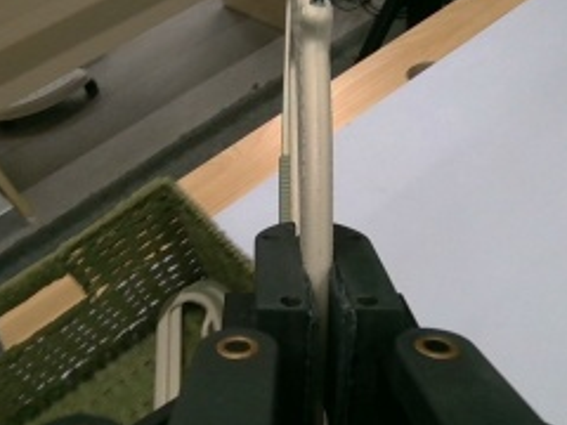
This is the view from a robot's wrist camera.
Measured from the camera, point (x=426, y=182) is 478 mm away.
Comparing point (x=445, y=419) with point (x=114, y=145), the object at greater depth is point (x=114, y=145).
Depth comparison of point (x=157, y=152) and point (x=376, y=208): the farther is point (x=157, y=152).
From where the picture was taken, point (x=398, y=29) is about 1807 mm away.
